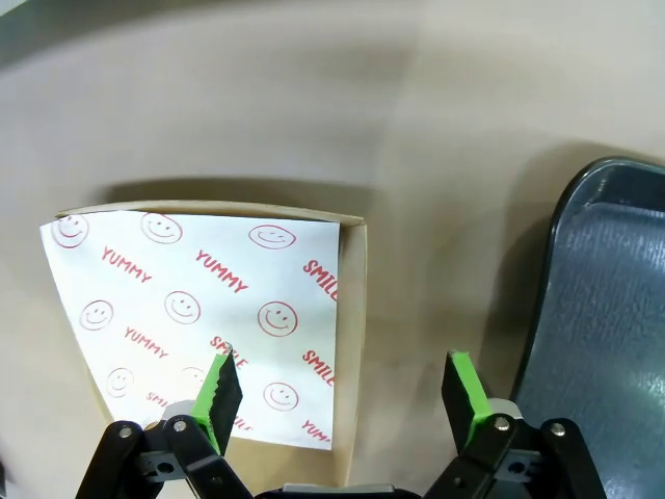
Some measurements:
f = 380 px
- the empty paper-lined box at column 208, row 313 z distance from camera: 6.4 in.
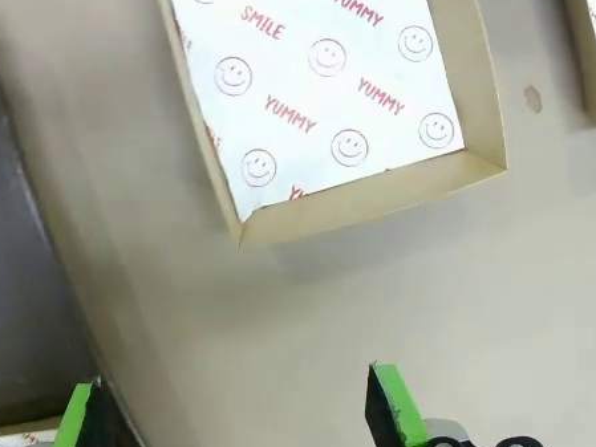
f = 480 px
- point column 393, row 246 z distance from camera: 9.8 in.
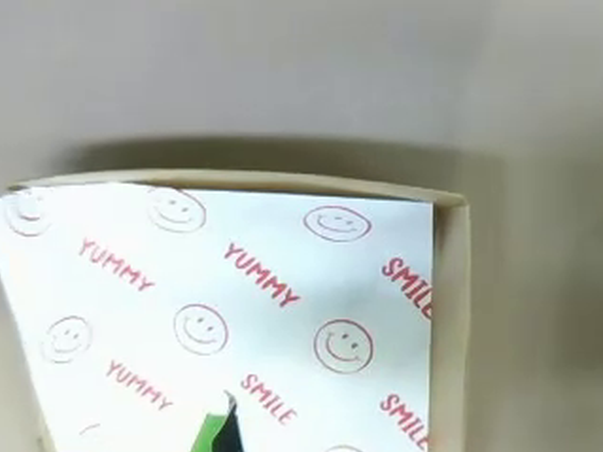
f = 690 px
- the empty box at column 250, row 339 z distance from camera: 8.1 in.
